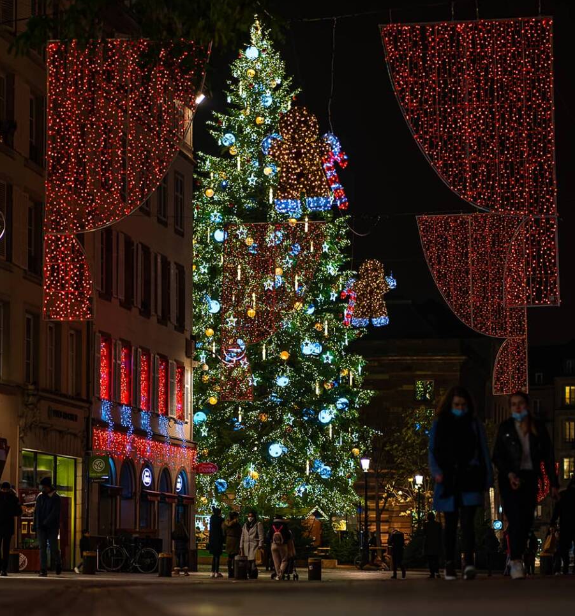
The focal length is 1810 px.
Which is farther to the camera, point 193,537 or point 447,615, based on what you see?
point 193,537

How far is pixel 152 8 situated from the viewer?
1669cm

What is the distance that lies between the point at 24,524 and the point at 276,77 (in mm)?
28204

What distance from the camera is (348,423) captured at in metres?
65.1

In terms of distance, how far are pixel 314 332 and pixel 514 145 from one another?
38.4 metres

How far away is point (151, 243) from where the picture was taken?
54573 mm

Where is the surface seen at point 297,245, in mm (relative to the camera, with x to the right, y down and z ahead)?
(291, -1910, 55058)

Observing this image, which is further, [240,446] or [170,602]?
[240,446]

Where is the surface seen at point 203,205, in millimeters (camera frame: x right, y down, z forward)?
(-3025, -3678, 65066)

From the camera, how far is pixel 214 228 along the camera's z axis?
6432cm

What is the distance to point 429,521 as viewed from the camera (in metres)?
41.0

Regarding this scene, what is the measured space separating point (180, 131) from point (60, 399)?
62.8 feet

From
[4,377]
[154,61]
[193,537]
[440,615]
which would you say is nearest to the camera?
[440,615]

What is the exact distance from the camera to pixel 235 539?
145 feet

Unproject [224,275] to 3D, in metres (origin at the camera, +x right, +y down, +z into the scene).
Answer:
(-1.99, -1.04, 57.19)

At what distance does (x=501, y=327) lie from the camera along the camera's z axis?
136 feet

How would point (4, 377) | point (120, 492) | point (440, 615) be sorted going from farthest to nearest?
1. point (120, 492)
2. point (4, 377)
3. point (440, 615)

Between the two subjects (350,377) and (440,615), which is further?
(350,377)

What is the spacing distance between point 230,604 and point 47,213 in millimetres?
24867

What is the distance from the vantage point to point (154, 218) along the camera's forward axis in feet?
180

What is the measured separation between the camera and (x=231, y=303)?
58.7m

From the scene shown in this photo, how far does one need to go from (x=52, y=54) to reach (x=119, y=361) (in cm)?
2263

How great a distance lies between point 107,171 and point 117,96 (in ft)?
13.5
